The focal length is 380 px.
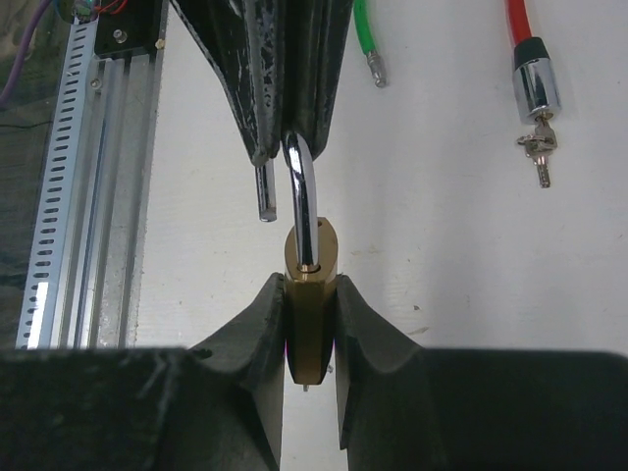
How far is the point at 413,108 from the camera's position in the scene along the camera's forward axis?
0.311 meters

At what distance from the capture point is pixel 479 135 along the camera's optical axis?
294 millimetres

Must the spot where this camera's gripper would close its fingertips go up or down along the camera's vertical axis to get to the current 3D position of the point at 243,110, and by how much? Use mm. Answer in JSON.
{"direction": "up", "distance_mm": 50}

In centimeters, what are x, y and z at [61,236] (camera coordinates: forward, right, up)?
(36.4, -24.5, 0.1)

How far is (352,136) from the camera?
1.040 feet

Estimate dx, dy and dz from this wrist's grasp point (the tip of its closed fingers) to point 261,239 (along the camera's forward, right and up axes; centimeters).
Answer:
(16.6, -4.3, 1.6)

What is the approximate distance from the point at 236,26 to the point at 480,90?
26.7 centimetres

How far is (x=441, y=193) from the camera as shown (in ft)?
0.954

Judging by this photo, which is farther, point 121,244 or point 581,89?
point 121,244

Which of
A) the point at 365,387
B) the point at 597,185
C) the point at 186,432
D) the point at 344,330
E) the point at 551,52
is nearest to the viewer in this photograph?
the point at 186,432

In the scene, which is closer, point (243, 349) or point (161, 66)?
point (243, 349)

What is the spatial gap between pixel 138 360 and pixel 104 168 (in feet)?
1.295

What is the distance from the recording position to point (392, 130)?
311 millimetres

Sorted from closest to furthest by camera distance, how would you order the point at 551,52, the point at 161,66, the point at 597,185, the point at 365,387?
the point at 365,387 → the point at 597,185 → the point at 551,52 → the point at 161,66

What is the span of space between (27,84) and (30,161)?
0.338 ft

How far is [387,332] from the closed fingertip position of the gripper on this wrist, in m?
0.062

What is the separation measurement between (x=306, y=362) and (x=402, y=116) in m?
0.248

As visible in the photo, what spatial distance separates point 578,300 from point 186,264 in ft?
0.971

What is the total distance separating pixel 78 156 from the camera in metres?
0.381

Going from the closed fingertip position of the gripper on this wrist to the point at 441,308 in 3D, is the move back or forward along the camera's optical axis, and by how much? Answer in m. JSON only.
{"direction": "forward", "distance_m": 0.124}

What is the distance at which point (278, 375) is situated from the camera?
0.380 ft

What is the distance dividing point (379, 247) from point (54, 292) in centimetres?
30.1

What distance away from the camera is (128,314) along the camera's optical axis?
32.9 cm

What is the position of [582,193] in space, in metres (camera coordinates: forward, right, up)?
(0.268, 0.189, 0.032)

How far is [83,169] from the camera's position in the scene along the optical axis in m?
0.376

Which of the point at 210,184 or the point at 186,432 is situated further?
the point at 210,184

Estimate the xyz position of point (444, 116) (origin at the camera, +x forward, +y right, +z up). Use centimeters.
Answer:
(30.3, 10.3, 9.7)
